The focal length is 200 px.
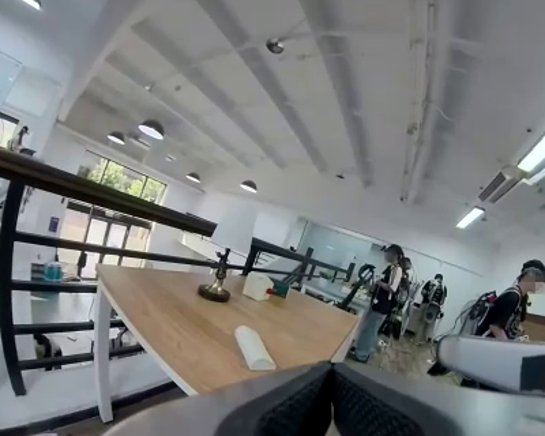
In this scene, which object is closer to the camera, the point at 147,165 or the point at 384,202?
the point at 384,202

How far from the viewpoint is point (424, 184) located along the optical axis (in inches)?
153.91

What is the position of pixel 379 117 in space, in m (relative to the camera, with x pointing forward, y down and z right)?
(3.161, -1.806, 1.722)

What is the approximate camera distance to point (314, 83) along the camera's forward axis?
3366mm

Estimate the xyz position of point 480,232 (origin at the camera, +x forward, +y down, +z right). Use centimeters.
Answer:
(357.6, 9.7, 516.1)

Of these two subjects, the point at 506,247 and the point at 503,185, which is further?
the point at 506,247

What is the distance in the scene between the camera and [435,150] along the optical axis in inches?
114.59

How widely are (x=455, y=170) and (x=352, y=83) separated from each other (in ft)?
8.014

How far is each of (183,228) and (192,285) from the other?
1.140ft

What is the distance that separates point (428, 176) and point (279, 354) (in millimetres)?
4676

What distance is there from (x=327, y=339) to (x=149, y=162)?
26.190 ft

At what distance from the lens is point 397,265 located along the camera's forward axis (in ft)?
6.845

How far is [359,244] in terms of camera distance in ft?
16.701

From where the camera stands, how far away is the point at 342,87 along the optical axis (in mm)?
2959

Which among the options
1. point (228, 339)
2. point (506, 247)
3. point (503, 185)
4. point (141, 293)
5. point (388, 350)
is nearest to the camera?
point (228, 339)

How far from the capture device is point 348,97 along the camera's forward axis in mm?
3144

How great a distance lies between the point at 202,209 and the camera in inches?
299.63

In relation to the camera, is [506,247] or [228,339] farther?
[506,247]

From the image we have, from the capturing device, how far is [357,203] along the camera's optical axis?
17.794 feet

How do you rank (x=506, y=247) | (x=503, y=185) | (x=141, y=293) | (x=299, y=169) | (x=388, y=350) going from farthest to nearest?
(x=299, y=169) → (x=506, y=247) → (x=388, y=350) → (x=503, y=185) → (x=141, y=293)

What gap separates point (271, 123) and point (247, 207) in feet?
15.810

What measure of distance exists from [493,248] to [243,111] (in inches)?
281.68

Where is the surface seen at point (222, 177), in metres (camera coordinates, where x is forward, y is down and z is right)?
(7.618, -1.443, -1.778)
